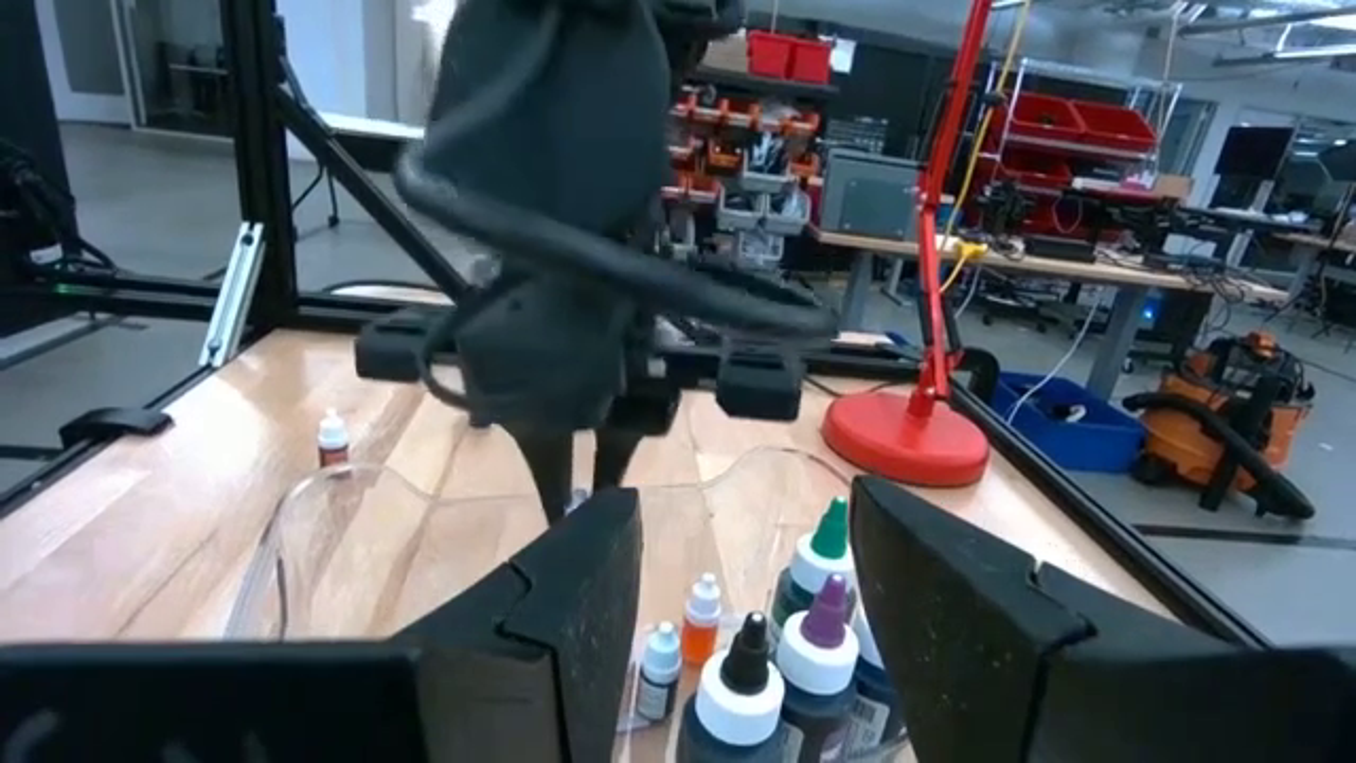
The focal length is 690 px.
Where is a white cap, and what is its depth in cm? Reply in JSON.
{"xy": [736, 717], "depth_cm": 22.7}
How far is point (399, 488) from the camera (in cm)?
46.6
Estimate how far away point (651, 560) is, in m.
0.431
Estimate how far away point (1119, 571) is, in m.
0.486
